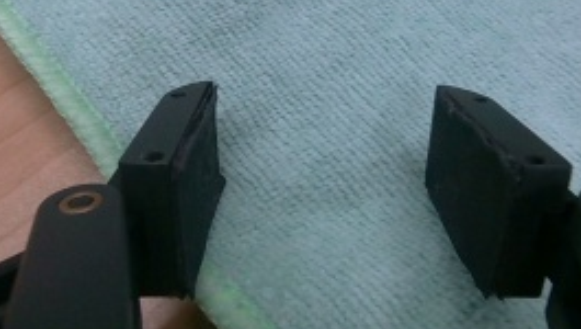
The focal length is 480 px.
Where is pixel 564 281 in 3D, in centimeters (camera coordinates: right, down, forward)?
(4.1, 1.8, 7.2)

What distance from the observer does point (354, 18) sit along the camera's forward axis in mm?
122

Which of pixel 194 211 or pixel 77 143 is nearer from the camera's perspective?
pixel 194 211

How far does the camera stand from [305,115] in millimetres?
105

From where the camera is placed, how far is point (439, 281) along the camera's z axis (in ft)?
0.31

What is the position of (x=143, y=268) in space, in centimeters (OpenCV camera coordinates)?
(-2.3, 1.7, 7.7)

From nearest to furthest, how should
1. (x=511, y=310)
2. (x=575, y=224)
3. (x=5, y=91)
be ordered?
1. (x=575, y=224)
2. (x=511, y=310)
3. (x=5, y=91)

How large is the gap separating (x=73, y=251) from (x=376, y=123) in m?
0.07

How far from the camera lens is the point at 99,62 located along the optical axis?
10.6 centimetres

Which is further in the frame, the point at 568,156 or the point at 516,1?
the point at 516,1

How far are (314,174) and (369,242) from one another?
0.058 feet

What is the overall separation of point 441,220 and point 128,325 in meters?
0.06

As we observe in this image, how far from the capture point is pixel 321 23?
119 millimetres

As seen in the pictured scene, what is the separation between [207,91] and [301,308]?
0.148 ft

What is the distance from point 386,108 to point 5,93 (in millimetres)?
90

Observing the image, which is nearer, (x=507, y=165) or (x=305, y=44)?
(x=507, y=165)

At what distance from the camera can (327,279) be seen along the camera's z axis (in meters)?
0.09

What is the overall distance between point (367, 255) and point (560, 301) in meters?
0.03

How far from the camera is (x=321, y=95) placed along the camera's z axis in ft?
0.35

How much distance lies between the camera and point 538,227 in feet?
0.24

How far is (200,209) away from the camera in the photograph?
85 millimetres

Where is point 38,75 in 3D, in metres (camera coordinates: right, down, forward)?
(-0.061, -0.022, 0.115)

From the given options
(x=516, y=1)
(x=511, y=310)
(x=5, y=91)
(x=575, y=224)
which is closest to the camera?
(x=575, y=224)
